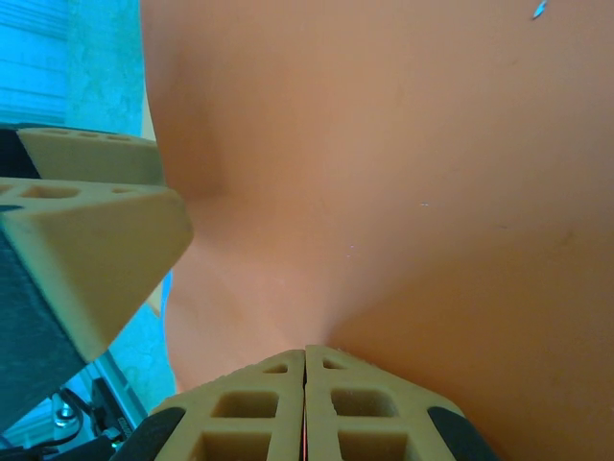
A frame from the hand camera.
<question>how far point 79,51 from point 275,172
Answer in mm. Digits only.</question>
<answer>453</answer>
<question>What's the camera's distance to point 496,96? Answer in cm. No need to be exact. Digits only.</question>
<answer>6</answer>
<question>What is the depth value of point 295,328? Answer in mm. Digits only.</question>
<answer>98</answer>
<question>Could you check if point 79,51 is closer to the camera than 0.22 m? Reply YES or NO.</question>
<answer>NO</answer>
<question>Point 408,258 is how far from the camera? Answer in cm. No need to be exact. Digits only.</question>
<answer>8</answer>
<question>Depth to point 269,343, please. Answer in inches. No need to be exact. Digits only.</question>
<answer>4</answer>
